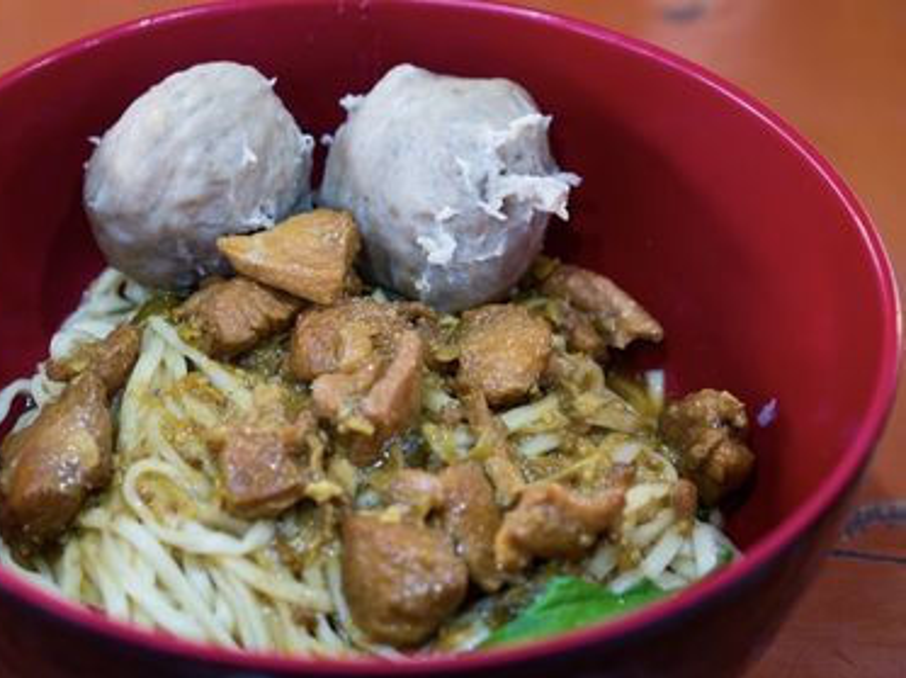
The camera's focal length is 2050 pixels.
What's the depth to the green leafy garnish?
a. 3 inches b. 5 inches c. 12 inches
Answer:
c.
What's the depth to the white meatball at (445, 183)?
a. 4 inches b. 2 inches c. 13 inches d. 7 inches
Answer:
c.
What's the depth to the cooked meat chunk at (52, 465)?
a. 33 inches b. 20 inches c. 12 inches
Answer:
c.
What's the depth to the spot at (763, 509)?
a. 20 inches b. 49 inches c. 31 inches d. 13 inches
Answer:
d.
